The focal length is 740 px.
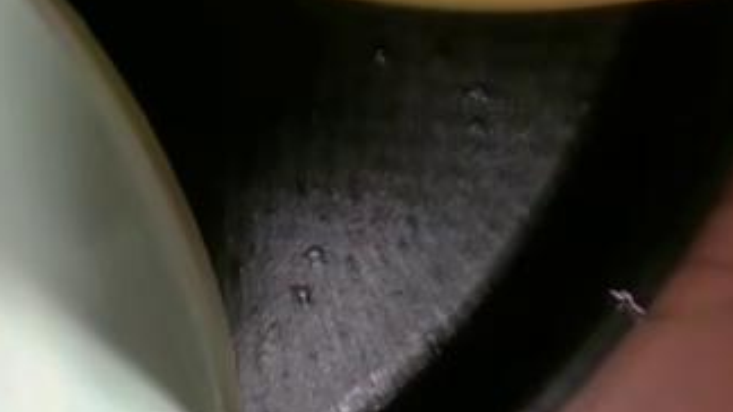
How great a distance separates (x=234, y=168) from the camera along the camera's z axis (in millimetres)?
125

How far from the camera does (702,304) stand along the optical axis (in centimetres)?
14.0

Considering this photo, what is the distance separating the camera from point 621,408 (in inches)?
5.76

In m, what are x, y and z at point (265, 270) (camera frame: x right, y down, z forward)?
(-0.018, 0.012, 0.131)

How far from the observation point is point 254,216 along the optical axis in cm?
12.8

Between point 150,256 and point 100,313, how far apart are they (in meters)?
0.013

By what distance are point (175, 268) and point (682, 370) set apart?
0.306ft

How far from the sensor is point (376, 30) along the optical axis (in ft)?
0.394

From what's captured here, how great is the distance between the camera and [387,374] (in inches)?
5.47

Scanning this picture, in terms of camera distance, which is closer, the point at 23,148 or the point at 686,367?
the point at 23,148

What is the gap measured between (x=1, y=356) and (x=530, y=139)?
0.097 meters

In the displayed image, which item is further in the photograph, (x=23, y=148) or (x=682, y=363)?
(x=682, y=363)

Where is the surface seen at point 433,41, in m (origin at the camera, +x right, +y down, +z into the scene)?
(0.010, -0.026, 0.121)

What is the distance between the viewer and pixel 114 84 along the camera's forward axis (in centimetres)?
11.6

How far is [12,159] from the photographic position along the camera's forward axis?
113mm

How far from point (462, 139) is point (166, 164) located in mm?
50

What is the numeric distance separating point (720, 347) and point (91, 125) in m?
0.116

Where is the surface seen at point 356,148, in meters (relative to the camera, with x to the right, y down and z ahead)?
(-0.002, -0.010, 0.125)

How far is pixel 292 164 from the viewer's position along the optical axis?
0.126 meters

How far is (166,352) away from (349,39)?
60 millimetres
